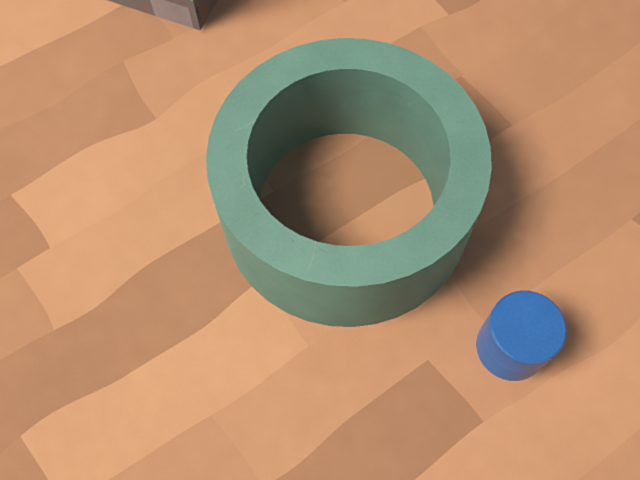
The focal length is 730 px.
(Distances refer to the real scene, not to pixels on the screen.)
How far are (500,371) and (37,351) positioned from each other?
0.183 meters

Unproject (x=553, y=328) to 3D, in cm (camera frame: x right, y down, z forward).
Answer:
(8.4, 3.2, 26.4)

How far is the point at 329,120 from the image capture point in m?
0.321

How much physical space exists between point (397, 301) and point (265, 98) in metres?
0.093

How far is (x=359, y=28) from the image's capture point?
356mm

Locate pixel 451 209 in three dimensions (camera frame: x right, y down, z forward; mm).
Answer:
(47, -11, 263)

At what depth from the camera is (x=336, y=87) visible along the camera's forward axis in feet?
0.982

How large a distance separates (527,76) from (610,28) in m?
0.051

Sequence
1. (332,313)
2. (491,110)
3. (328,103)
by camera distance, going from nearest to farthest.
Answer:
(332,313) → (328,103) → (491,110)

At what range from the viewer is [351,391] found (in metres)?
0.286

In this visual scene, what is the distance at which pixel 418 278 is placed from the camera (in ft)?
0.861

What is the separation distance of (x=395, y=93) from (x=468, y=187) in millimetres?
54

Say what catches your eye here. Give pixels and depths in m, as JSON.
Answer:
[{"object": "cylinder", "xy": [521, 335], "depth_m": 0.263}]

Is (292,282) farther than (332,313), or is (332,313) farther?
(332,313)

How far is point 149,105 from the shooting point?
0.340 meters

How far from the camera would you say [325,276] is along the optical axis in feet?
0.832

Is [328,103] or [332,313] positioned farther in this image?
[328,103]

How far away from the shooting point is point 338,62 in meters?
0.290
